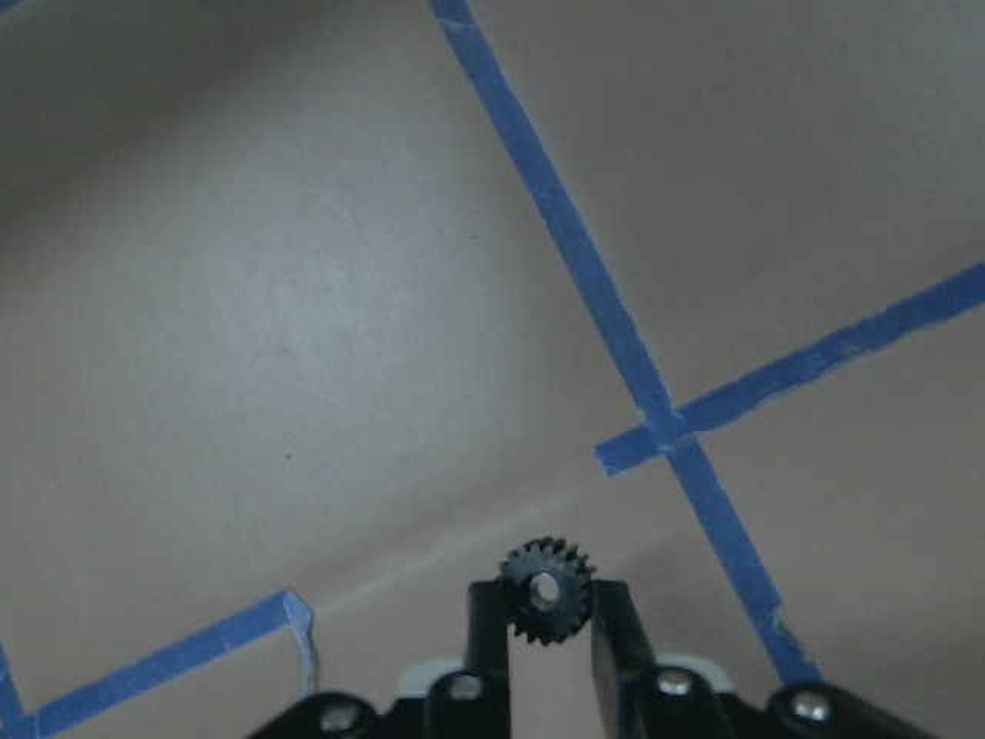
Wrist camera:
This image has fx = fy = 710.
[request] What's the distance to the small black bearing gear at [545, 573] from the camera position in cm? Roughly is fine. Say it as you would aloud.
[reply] Sixteen centimetres
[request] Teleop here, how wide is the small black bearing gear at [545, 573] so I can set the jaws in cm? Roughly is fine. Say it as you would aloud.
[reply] Two centimetres
